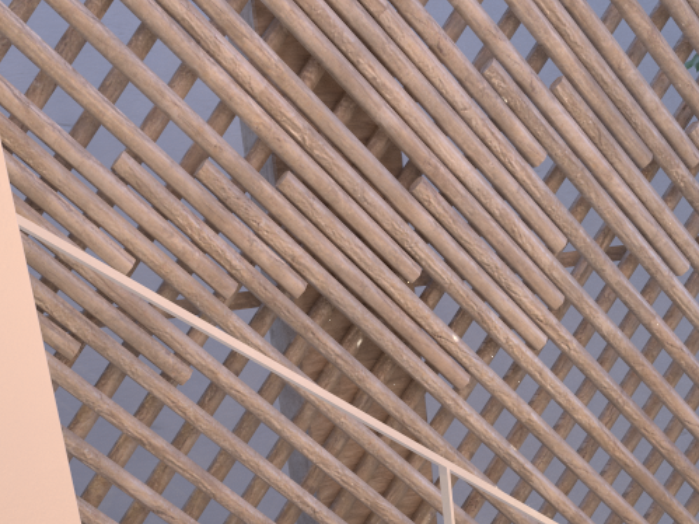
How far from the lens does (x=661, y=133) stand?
2.43 m

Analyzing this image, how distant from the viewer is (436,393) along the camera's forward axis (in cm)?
218

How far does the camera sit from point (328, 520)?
207 cm

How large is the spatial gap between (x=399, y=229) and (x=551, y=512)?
645 mm

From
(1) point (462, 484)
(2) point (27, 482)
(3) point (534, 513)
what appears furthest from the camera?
(1) point (462, 484)

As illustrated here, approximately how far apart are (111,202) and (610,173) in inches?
36.5

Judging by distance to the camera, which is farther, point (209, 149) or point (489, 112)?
point (489, 112)

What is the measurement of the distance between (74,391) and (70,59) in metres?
0.49

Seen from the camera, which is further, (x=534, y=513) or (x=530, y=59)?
(x=530, y=59)

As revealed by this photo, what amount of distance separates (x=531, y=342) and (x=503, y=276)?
0.13 meters

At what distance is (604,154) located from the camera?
2.37 meters

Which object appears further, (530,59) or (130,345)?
(530,59)

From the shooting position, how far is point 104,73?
3538mm

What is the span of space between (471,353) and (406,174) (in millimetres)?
324

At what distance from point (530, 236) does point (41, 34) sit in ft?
5.69

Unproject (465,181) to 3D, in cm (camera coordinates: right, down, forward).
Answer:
(20, -13, 223)

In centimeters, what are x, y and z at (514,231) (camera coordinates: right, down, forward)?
(30, -5, 226)

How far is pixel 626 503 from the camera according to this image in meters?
2.36

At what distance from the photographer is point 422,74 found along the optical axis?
2199mm

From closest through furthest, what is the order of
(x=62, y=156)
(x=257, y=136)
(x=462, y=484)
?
(x=62, y=156), (x=257, y=136), (x=462, y=484)

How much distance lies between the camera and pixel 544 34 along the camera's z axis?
2303mm

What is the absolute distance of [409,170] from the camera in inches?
88.4

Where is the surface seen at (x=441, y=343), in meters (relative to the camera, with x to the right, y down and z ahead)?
(0.17, 0.14, 2.20)
